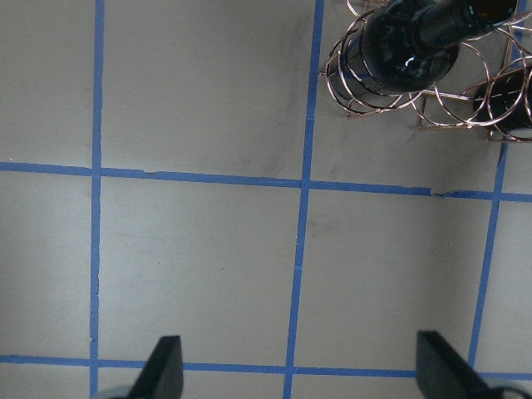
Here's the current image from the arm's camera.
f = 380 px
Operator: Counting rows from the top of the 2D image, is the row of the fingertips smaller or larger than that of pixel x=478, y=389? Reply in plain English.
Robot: The row number is smaller for the fingertips.
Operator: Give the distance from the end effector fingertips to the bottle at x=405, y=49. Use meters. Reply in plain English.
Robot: Measured from the fingertips, the bottle at x=405, y=49 is 0.205m away.
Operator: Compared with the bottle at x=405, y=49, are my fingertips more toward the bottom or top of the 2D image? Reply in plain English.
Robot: The fingertips are closer to the bottom edge than the bottle at x=405, y=49.
